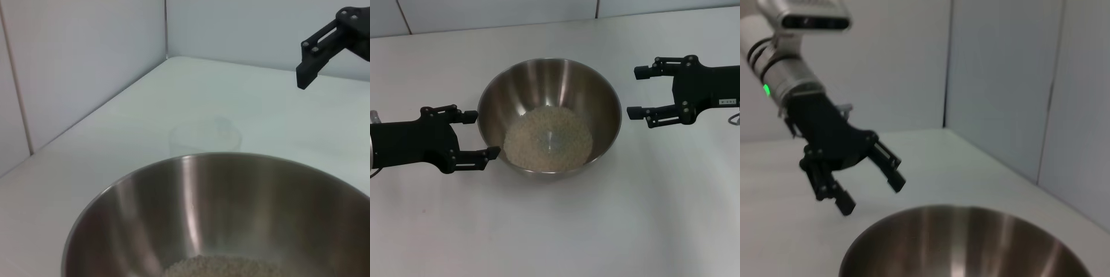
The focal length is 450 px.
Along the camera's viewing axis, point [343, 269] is 34.1 centimeters out.
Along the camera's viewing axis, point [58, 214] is 45.4 centimeters out.
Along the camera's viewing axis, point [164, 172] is 38.2 centimeters out.
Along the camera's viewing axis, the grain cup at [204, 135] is 59.0 centimeters out.
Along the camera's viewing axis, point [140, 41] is 74.6 centimeters out.
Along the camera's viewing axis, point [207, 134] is 59.4 centimeters out.
